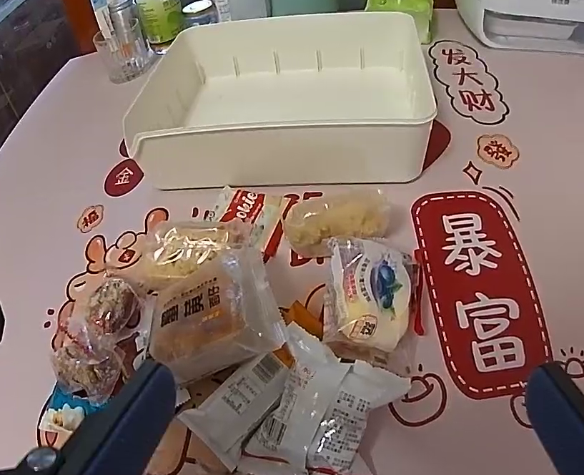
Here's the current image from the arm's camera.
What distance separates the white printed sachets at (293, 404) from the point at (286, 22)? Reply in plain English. Going straight from the white printed sachets at (293, 404) to the point at (286, 22) covers 18.8 inches.
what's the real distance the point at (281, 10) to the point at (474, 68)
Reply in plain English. Straight-line distance, the point at (281, 10) to the point at (474, 68): 12.9 inches.
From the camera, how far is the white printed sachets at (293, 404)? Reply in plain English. The white printed sachets at (293, 404) sits 10.1 inches from the camera.
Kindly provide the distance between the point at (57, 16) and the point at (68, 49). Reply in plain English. As the crow flies, the point at (57, 16) to the point at (68, 49) is 7.3 inches.
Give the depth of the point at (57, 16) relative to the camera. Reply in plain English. From where the picture was taken, the point at (57, 16) is about 67.1 inches away.
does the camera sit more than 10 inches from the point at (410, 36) yes
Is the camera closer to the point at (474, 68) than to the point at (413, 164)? no
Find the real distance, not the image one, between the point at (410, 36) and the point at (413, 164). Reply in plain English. The real-world distance between the point at (410, 36) and the point at (413, 164) is approximately 7.9 inches.
